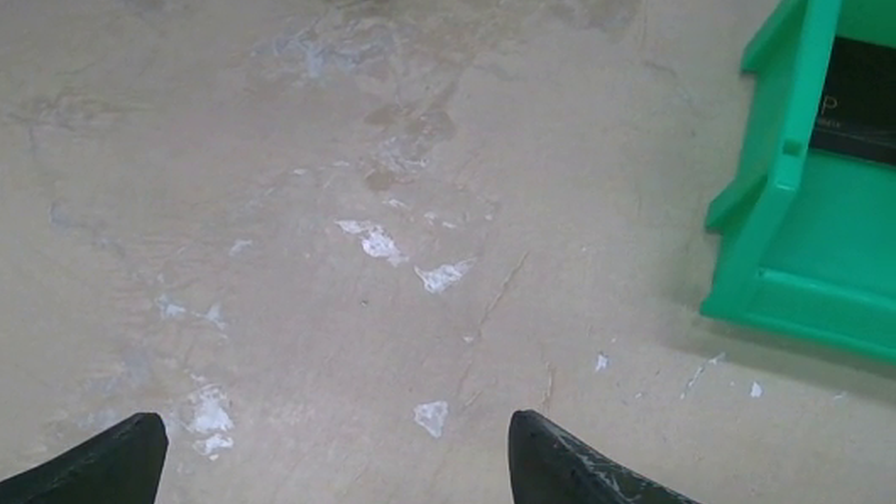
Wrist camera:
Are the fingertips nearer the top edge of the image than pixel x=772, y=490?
Yes.
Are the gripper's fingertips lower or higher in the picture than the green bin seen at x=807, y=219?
The gripper's fingertips are lower in the picture.
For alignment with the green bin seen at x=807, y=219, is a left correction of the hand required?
no
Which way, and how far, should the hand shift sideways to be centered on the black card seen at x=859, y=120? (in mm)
251 millimeters right or so.
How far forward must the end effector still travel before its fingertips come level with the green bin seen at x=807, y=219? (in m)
That'd be 0.167 meters.
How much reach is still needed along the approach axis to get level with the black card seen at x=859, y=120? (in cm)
Still 20.5 centimeters.
